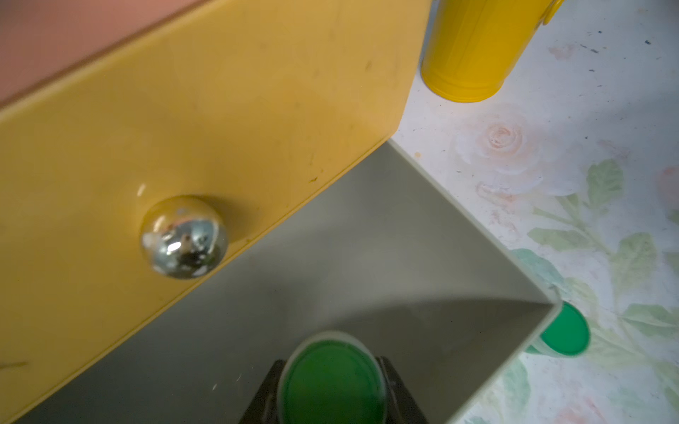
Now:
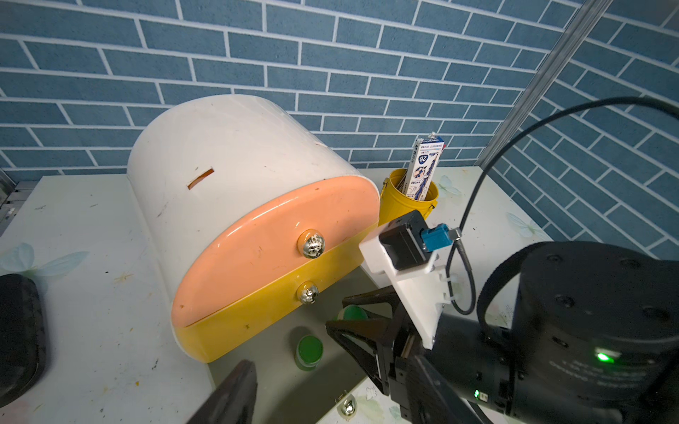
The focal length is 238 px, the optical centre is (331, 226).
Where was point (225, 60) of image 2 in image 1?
out of view
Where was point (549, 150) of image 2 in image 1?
out of view
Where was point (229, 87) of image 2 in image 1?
out of view
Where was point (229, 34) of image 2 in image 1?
out of view
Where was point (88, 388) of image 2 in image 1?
out of view
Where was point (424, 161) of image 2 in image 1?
out of view
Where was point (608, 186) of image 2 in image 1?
out of view
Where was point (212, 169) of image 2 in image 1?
out of view
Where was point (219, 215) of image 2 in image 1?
out of view
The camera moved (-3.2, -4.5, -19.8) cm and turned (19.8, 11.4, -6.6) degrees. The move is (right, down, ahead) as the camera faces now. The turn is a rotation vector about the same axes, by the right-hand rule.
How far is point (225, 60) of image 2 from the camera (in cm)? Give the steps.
Match in image 1: out of view, so can't triangulate
Estimated depth: about 42.5 cm
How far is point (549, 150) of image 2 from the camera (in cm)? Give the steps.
Match in image 1: out of view, so can't triangulate
Estimated depth: about 64.9 cm
